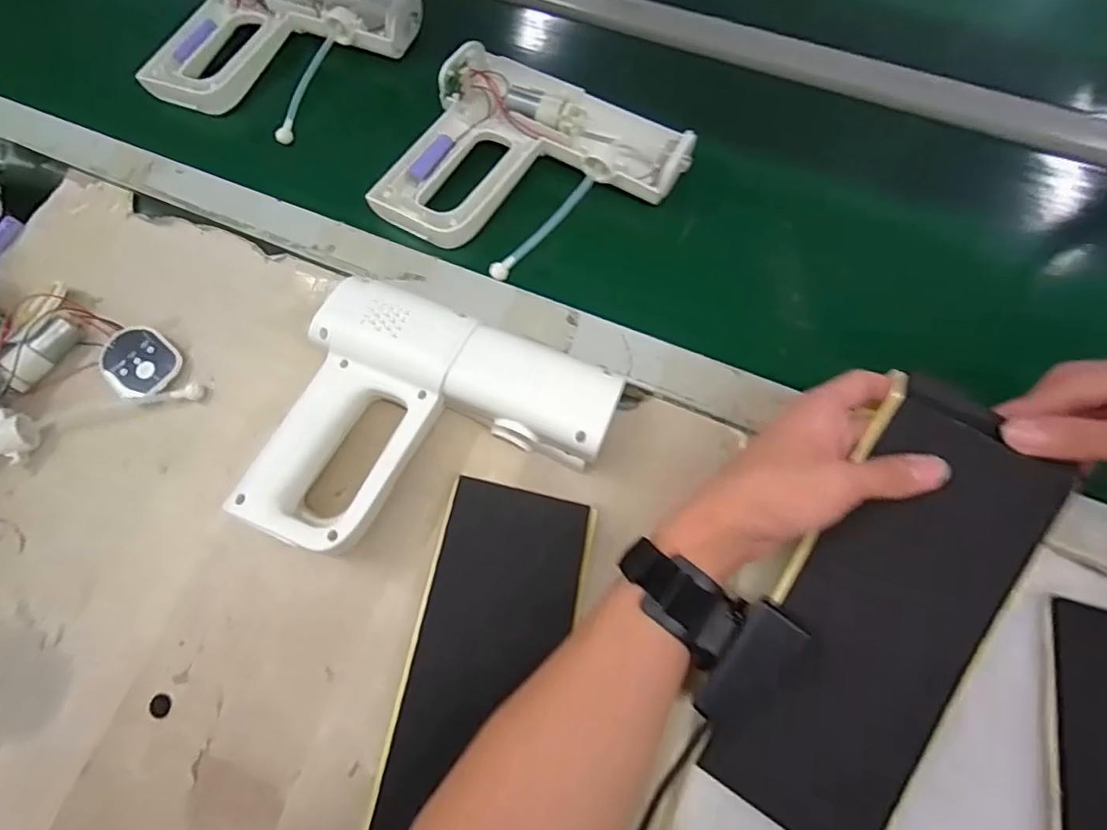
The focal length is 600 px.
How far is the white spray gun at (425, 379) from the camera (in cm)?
39.1
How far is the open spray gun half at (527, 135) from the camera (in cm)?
49.0
